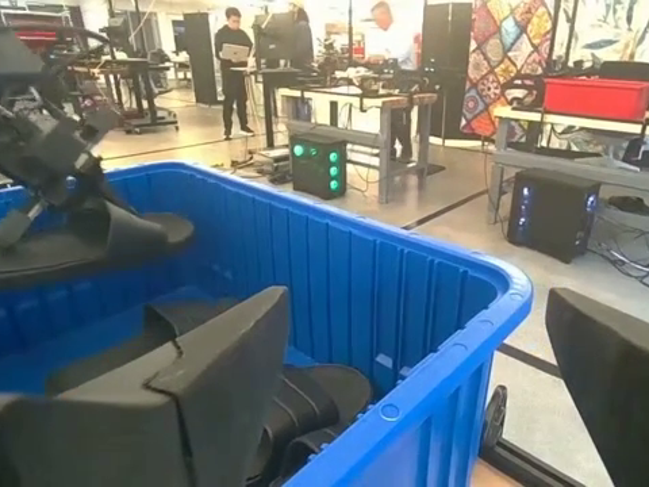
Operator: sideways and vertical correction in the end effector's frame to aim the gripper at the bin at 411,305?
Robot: Shift 19 mm to the right and 134 mm down.
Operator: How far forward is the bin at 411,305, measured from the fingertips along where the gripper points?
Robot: Around 250 mm to go.
